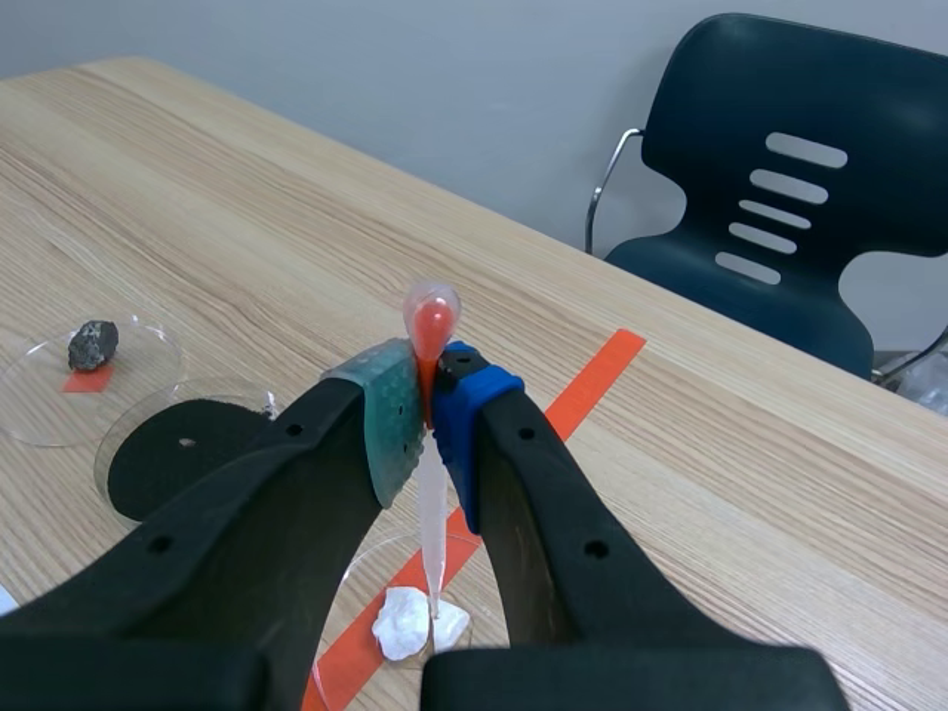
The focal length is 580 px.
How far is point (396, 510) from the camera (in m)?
0.28
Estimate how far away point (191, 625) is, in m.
0.06
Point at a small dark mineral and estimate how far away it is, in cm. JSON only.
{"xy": [94, 344], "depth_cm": 30.8}
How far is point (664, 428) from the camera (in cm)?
32.9
